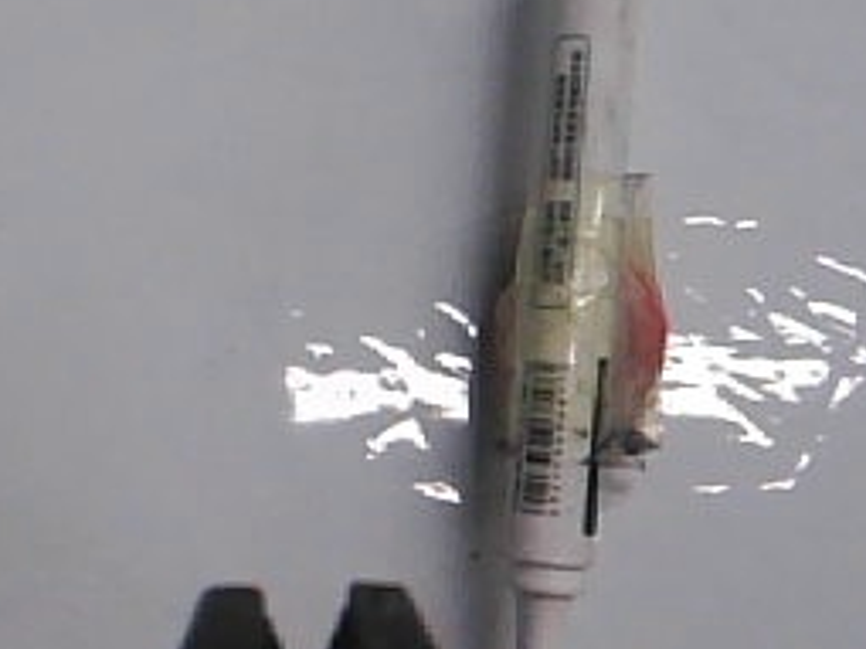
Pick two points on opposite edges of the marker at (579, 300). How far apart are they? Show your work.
Physical size ≈ 1.7 cm
Endpoints: (511, 295), (619, 304)
Apparent size = √((619 − 511)² + (304 − 295)²) = 108 px
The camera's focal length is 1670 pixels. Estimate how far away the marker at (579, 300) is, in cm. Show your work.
Distance from the camera = focal length × physical size ÷ apparent size = 1670 × 1.7 ÷ 108 = 26.3 cm
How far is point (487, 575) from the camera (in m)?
0.28
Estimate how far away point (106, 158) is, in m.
0.28
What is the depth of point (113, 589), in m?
0.28
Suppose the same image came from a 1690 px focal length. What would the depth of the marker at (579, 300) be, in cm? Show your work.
Distance from the camera = focal length × physical size ÷ apparent size = 1690 × 1.7 ÷ 108 = 26.6 cm
